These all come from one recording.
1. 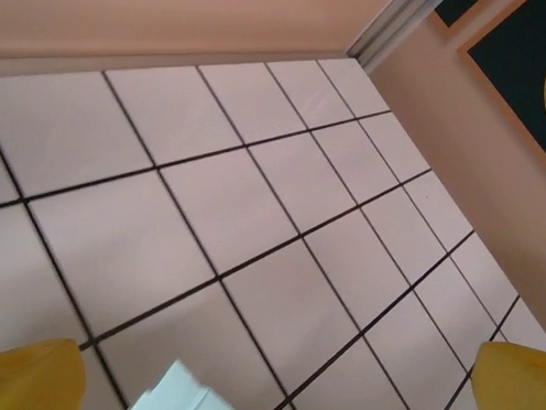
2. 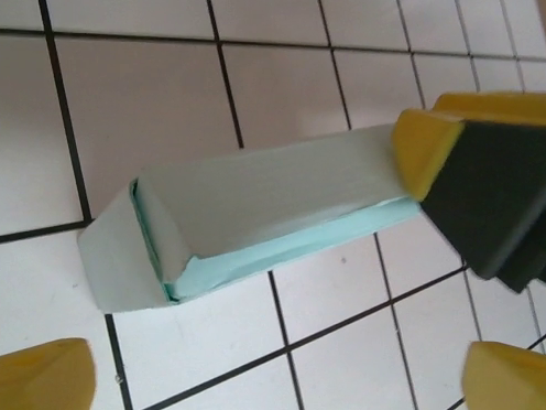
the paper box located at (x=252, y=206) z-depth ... 0.134 m
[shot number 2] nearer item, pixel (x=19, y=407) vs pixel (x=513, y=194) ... Pixel (x=19, y=407)
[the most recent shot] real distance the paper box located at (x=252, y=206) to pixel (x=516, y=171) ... 0.085 m
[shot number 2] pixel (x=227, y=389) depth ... 0.247 m
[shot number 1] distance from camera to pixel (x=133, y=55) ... 0.394 m
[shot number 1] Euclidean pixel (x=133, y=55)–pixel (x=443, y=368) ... 0.412 m
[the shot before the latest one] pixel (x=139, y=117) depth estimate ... 0.359 m
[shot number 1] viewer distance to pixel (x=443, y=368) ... 0.416 m
